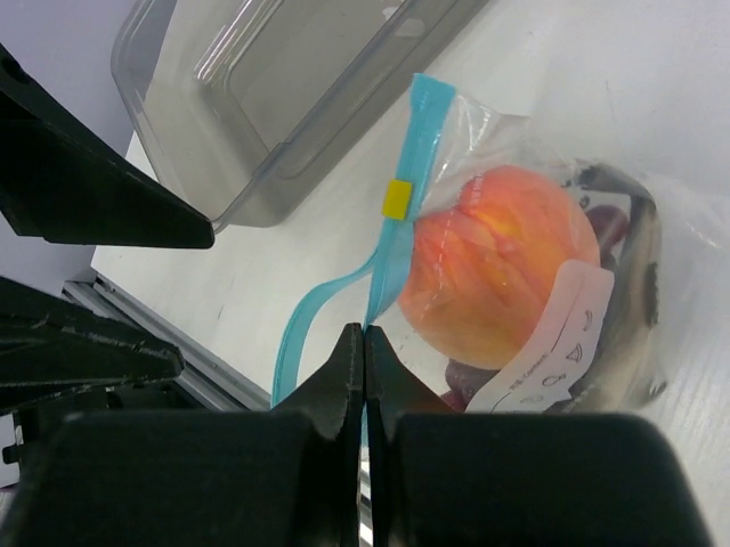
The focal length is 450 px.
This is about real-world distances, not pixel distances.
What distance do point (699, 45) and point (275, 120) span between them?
1.158 ft

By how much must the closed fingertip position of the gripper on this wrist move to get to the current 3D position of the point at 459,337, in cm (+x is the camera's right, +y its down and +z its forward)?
(3.9, 0.5, 3.5)

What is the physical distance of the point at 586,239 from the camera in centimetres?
17.8

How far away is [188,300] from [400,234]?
0.398 metres

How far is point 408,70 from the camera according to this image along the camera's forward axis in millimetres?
379

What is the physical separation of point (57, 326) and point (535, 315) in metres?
0.157

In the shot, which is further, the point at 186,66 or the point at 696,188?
the point at 186,66

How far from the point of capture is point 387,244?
15.7 centimetres

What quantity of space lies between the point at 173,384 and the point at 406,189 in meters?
0.408

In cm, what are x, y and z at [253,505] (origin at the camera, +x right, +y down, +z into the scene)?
(-0.8, 1.6, 3.0)

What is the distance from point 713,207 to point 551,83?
134 millimetres

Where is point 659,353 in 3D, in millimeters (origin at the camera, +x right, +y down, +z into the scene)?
(171, 45, 261)

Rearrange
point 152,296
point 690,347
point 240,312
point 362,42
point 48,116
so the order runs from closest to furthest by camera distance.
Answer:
1. point 48,116
2. point 690,347
3. point 362,42
4. point 240,312
5. point 152,296

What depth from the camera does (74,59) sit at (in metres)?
0.564

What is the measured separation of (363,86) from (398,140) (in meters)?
0.071

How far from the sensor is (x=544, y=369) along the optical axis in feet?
0.565

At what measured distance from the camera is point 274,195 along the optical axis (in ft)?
1.406

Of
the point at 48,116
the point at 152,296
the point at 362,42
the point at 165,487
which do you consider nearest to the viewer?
the point at 165,487

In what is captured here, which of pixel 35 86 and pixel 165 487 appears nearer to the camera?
pixel 165 487

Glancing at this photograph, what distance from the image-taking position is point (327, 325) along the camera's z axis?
0.389 metres

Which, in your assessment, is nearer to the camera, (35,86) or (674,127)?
(35,86)

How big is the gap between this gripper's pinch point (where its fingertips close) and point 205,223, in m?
0.079

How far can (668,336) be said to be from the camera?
26.0 cm

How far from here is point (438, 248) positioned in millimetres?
177

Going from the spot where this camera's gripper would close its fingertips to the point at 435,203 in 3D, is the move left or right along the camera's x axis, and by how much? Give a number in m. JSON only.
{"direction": "right", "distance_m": 0.028}

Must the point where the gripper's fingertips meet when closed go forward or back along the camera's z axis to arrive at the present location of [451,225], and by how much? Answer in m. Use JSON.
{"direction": "forward", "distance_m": 0.028}

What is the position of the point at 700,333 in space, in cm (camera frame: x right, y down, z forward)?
(18.9, 3.1, 25.2)
